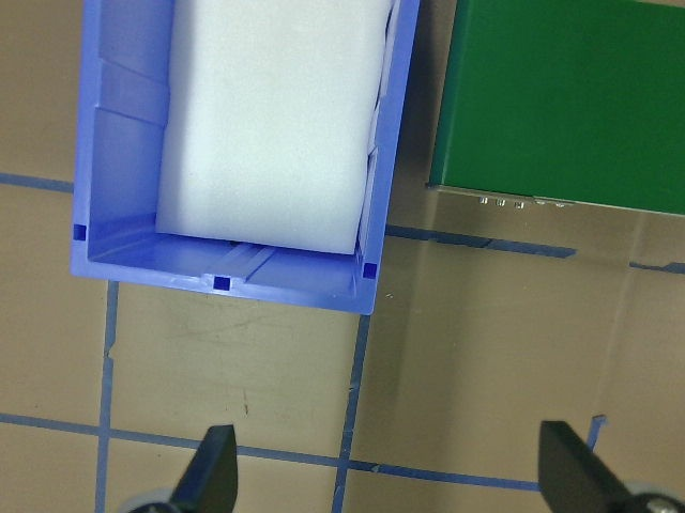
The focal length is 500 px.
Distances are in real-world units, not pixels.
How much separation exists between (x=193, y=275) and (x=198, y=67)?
0.18 metres

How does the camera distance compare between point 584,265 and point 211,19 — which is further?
point 584,265

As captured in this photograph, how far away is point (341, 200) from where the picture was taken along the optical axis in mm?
425

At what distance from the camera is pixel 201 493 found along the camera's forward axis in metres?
0.11

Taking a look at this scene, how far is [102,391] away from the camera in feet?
1.63

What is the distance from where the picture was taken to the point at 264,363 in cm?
48.6

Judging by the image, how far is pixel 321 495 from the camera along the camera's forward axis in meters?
0.51

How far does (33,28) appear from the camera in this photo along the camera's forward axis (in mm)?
437

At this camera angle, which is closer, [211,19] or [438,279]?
[211,19]

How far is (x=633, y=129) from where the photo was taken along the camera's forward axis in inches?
14.71

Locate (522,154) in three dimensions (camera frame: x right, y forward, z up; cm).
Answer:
(13.4, 37.7, 7.8)

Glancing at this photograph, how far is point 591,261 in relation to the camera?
0.46 m

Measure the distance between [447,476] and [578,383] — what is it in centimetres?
15.9

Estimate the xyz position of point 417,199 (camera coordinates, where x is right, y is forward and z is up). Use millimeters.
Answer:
(65, 454, 53)

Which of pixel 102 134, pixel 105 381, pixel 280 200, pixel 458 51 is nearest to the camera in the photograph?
pixel 102 134

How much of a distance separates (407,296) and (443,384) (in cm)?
9.6

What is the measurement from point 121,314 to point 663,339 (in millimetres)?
522

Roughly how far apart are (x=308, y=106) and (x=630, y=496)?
0.37 m

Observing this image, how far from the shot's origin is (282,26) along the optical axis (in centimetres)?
40.2

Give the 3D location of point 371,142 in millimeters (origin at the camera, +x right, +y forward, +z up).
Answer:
(20, 389, 90)

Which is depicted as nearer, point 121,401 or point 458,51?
point 458,51

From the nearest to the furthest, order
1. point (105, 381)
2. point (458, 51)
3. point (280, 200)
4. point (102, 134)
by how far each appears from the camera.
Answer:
point (102, 134)
point (458, 51)
point (280, 200)
point (105, 381)

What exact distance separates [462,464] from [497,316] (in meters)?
0.16
